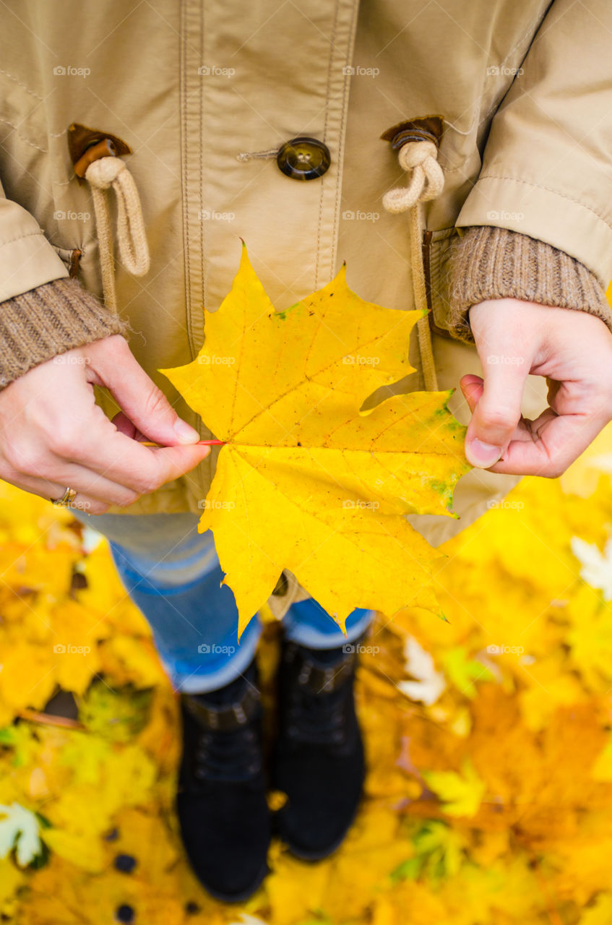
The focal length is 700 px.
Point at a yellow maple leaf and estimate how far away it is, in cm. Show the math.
Pixel: (320, 448)
Edges: (245, 251), (364, 606)
Size in pixels = sqrt((364 - 245)^2 + (606 - 251)^2) = 374 px
Real size ≈ 22.6 cm
Distance = focal length * real size / size in pixels = 700 * 22.6 / 374 = 42.3 cm
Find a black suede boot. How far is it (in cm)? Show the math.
Pixel: (225, 788)
Edges: (222, 688), (227, 901)
Size in pixels = sqrt((227 - 222)^2 + (901 - 688)^2) = 213 px
Real size ≈ 22.9 cm
Distance = focal length * real size / size in pixels = 700 * 22.9 / 213 = 75.3 cm
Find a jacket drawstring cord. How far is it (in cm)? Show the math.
Pixel: (414, 201)
Edges: (416, 141), (429, 390)
Size in pixels = sqrt((429 - 416)^2 + (390 - 141)^2) = 249 px
Real size ≈ 14.7 cm
Distance = focal length * real size / size in pixels = 700 * 14.7 / 249 = 41.3 cm
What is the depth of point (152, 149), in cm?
41.1
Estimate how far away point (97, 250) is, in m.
0.444
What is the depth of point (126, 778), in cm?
78.3
